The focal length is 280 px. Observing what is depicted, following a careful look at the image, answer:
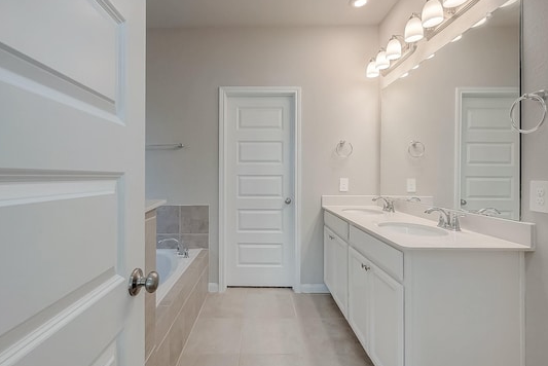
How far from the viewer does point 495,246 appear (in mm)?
1323

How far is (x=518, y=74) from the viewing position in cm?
134

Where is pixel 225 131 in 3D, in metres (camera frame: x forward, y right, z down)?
(2.75, -0.49, -0.52)

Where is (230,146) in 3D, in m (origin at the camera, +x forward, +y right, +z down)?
(2.83, -0.45, -0.38)

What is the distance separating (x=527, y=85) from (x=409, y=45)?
1.20 metres

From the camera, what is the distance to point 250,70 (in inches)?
108

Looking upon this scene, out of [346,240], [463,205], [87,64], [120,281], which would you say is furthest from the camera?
[346,240]

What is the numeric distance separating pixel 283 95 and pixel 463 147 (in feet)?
5.40

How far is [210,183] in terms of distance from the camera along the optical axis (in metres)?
2.78

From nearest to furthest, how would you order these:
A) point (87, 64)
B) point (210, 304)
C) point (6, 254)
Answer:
point (6, 254)
point (87, 64)
point (210, 304)

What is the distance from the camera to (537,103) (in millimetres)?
1268

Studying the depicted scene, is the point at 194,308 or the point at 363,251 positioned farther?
the point at 194,308

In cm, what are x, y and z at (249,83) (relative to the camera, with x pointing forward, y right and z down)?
(274, -25, -99)

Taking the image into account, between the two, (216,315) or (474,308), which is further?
(216,315)

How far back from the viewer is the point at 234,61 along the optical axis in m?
2.73

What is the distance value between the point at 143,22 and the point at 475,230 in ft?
6.02

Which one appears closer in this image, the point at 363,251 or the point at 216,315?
the point at 363,251

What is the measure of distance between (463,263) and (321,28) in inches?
94.7

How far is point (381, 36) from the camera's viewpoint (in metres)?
2.73

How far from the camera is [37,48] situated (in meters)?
0.37

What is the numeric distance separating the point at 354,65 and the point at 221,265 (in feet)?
7.85

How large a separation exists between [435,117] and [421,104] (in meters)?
0.23

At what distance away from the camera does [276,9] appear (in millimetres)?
2459
